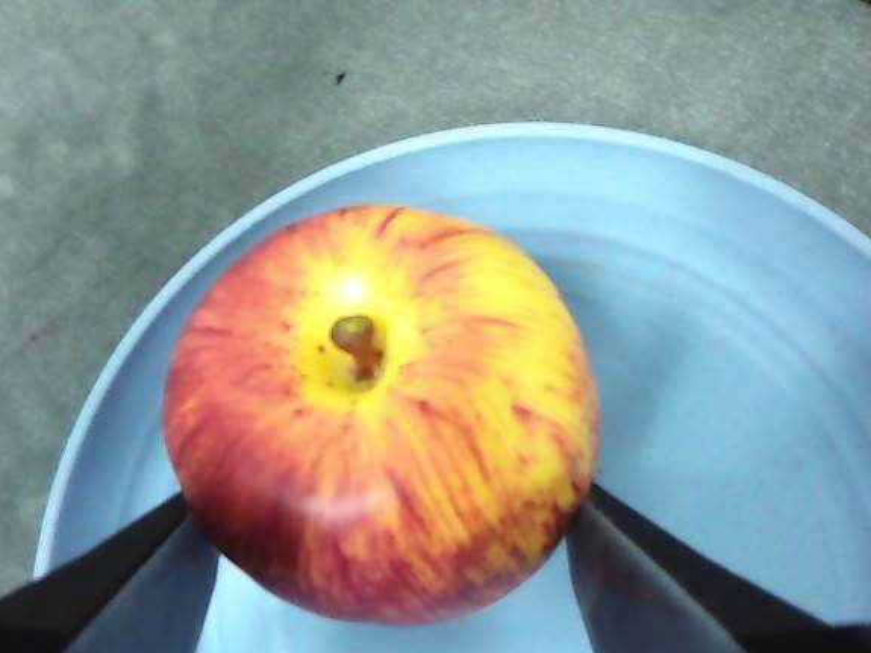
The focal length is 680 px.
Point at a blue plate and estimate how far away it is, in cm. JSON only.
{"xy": [714, 287], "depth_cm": 15.9}
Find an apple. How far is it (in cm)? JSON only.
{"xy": [380, 400], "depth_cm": 9.6}
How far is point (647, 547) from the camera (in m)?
0.101
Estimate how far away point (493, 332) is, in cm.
10.0
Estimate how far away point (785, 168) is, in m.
0.167
